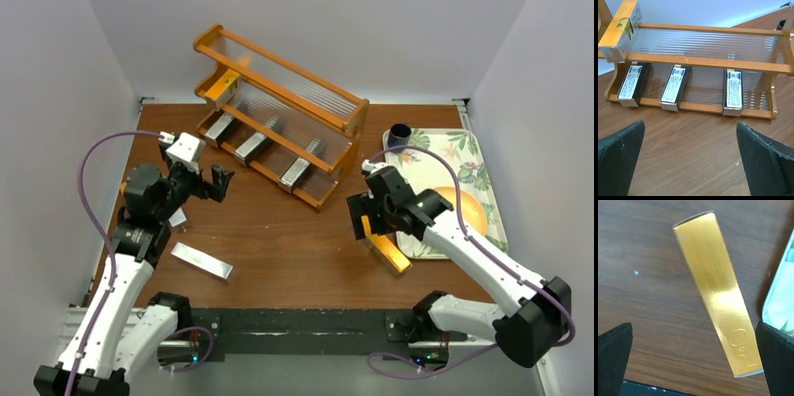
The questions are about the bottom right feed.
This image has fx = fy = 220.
Weighing the surface at x=600, y=378 against the tray at pixel x=790, y=278 for camera distance, the nearer is the surface at x=600, y=378.
In camera coordinates, the surface at x=608, y=306 has a depth of 27.9 cm.
Measured from the camera, the surface at x=654, y=245 is 25.5 cm away.
Judging by eye, the surface at x=628, y=380 is 31.6 cm from the camera.
A string stretched from the surface at x=605, y=313 to the surface at x=608, y=306 would measure 1.0 cm.
From the lens, the surface at x=696, y=323 is about 28.8 cm away.
distance from the tray at pixel x=790, y=278 to the surface at x=696, y=323 is roughly 13.1 cm
Measured point to point, the surface at x=729, y=385 and the surface at x=654, y=245 are 22.6 cm apart.
